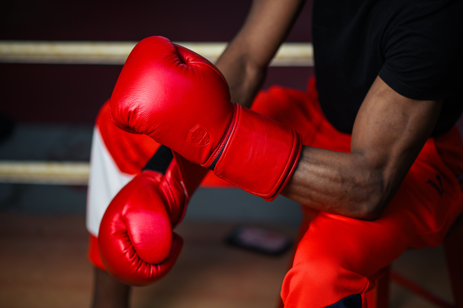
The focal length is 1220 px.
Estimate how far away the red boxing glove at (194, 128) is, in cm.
196.2
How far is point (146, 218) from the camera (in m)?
2.03
